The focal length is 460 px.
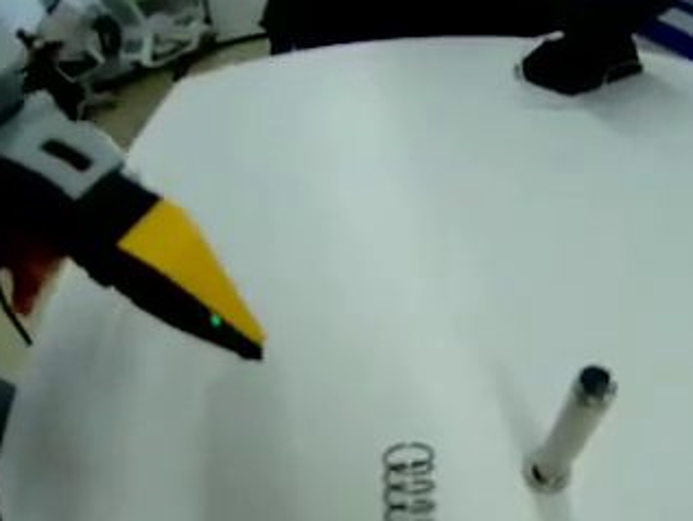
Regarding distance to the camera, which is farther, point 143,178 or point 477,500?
point 143,178

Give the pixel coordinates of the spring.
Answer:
(412, 519)

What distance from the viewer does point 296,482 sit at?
0.485 ft

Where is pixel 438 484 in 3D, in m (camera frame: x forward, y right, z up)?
(0.140, 0.030, -0.075)

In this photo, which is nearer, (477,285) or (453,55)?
(477,285)

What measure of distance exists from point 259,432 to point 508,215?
0.579 feet

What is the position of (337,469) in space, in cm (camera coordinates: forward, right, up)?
(15.0, -0.4, -7.3)

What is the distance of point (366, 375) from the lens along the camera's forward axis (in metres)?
0.179

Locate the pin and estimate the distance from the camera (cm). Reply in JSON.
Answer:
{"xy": [565, 432], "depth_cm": 11.0}

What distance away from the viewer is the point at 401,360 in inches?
7.19

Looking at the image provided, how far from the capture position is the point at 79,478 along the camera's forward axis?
0.519 ft

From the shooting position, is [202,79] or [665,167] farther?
[202,79]

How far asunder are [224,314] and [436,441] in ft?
0.301

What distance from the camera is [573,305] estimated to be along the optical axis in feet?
0.634

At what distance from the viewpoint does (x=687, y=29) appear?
1998 millimetres

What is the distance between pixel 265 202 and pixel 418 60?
1.036 ft

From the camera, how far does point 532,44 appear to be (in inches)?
21.86

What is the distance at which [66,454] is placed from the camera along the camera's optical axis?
16.8 cm

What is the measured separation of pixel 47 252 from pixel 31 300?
0.89 inches
